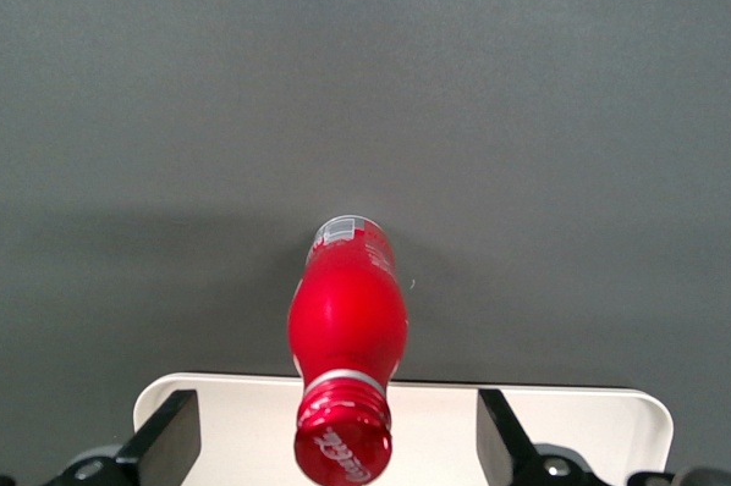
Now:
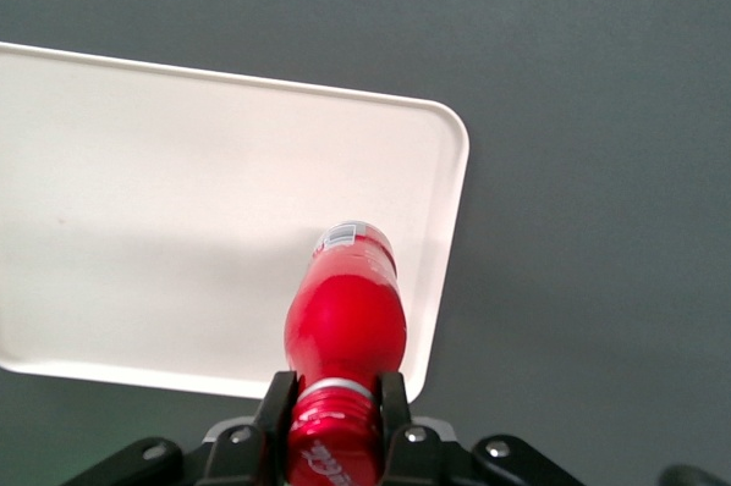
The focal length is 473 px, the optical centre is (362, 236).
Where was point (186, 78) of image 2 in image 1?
hidden
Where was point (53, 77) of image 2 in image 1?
[238, 396]
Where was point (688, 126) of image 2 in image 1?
out of view
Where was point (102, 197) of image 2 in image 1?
out of view
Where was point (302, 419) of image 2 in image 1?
moved
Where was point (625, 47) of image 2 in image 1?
out of view
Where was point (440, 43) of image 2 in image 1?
[636, 328]
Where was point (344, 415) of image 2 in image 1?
moved
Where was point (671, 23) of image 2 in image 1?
out of view
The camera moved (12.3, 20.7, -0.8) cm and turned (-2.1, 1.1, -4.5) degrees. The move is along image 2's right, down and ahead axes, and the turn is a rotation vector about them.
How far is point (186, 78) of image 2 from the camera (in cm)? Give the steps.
Same point in image 1: hidden, so can't triangulate
Depth: about 34.1 cm
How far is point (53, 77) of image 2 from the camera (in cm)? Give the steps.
Same point in image 1: (238, 396)
Lens distortion: small
With the camera's turn undone = (238, 396) rotated by (2.1, -1.1, 4.5) degrees = (218, 367)
Disparity in y = 367 - 77 = 290 px
Pixels from centre = 367 - 236 = 131 px
Depth = (focal length * move down - pixels from centre * move ahead) / disparity = (473 * 20.7 - 131 * (-0.8)) / 290 = (9791.1 - (-104.8)) / 290 = 9895.9 / 290 = 34.1 cm
